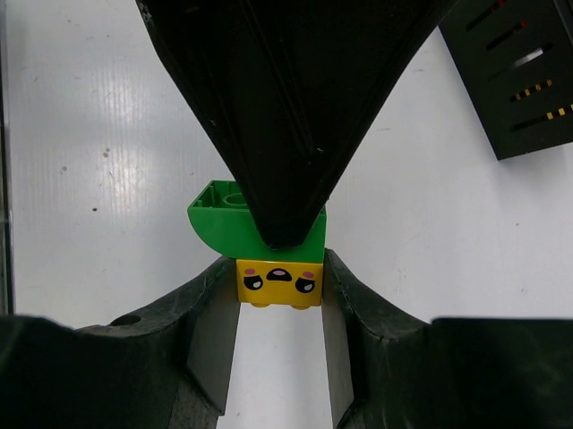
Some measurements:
Of the two, the black container at (524, 71) and the yellow face lego at (278, 283), the one nearest the camera is the yellow face lego.
Of the two, the green lego at (216, 229) and the point at (507, 195), the one nearest the camera is the green lego at (216, 229).
Of the two, the point at (554, 53) and the point at (457, 302), the one nearest the camera is the point at (554, 53).
The point at (348, 178) lies at a distance from the yellow face lego at (278, 283) of about 28 cm.
Between the black container at (524, 71) and the point at (554, 53), the distance is 3 cm.
